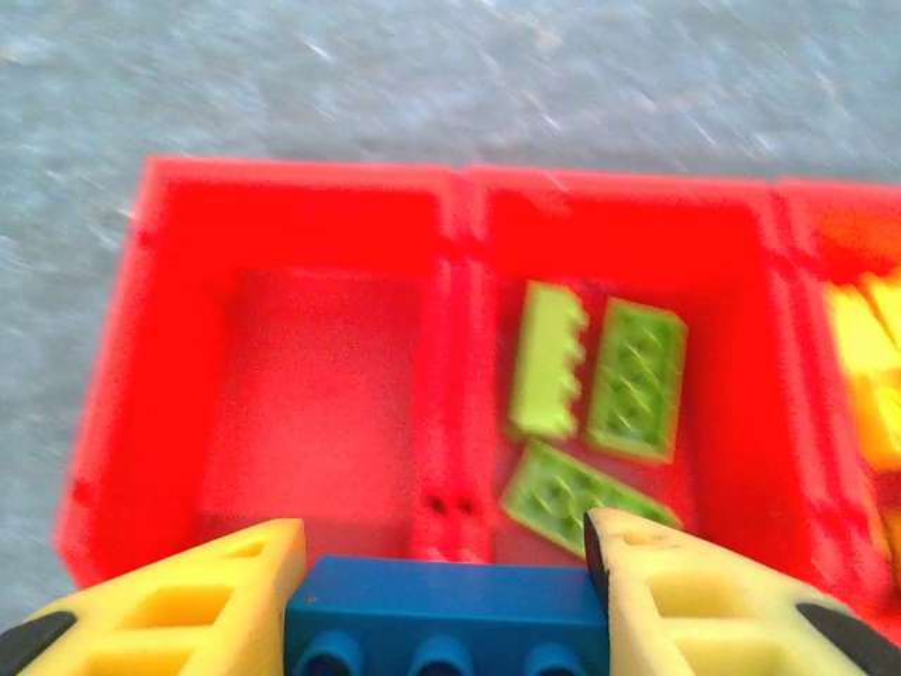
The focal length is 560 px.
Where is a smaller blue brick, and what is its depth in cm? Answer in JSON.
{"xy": [496, 611], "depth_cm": 7.4}
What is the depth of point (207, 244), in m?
0.229
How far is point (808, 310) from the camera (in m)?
0.194
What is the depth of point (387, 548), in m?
0.239
